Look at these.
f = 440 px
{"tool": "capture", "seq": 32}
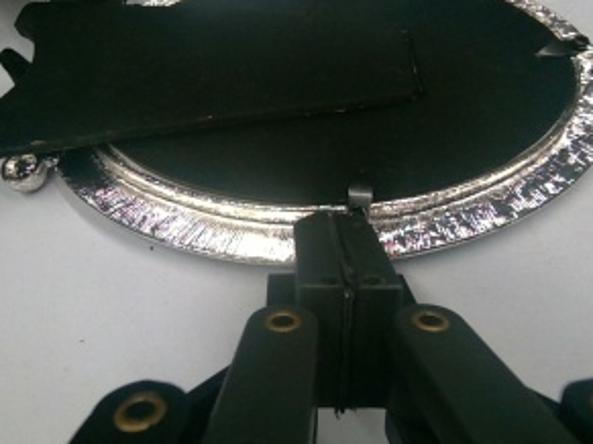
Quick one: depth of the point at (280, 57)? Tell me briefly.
Close to 5.3 inches.
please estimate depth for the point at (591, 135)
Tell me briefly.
Estimated at 5.0 inches.
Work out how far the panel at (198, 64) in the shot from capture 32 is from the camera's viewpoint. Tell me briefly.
I'd say 5.2 inches.
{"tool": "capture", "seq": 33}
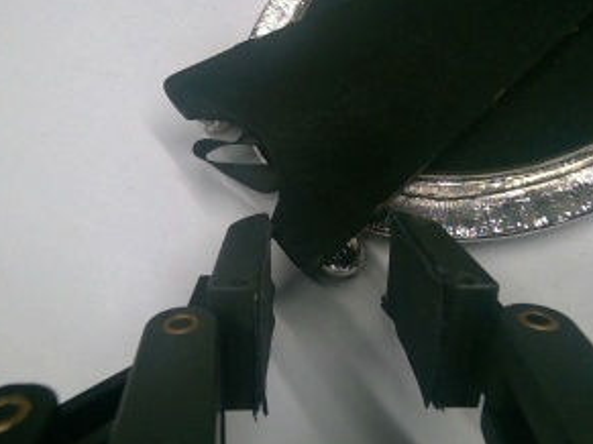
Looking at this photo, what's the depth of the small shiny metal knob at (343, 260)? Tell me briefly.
Approximately 3.8 inches.
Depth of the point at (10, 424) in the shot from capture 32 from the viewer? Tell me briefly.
Depth: 3.8 inches.
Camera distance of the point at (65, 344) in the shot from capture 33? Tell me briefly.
About 4.3 inches.
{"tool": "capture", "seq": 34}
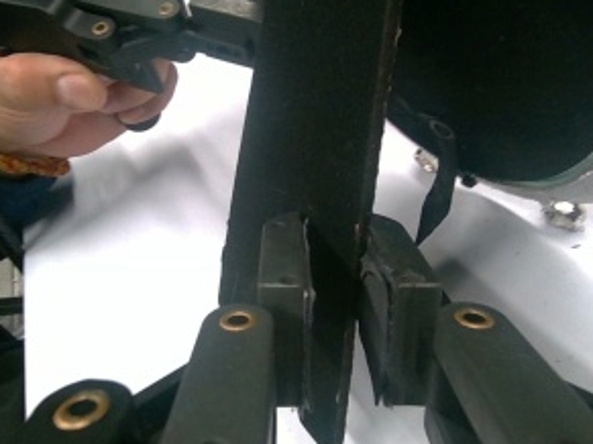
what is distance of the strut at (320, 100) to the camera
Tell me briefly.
3.6 inches or so.
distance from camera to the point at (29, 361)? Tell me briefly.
It's about 8.7 inches away.
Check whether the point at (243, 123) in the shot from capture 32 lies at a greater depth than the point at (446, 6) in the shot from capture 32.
no
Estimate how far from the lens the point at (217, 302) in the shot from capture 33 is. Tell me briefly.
Maybe 2.8 inches.
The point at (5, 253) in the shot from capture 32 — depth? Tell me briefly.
It's roughly 4.7 inches from the lens.
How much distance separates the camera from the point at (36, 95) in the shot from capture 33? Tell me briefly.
Close to 5.7 inches.
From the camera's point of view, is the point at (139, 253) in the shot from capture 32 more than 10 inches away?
no
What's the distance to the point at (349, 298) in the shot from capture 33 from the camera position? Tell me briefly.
Its depth is about 4.3 inches.
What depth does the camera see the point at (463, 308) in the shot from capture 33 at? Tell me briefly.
Estimated at 2.8 inches.
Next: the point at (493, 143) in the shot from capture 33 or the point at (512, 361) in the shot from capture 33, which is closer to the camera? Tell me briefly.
The point at (512, 361) in the shot from capture 33 is closest.
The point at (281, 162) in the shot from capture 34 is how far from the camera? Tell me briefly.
About 4.0 inches from the camera.
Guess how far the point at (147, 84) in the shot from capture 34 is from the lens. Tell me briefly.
The depth is 7.4 inches.
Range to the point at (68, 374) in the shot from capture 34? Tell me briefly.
That's 8.1 inches.
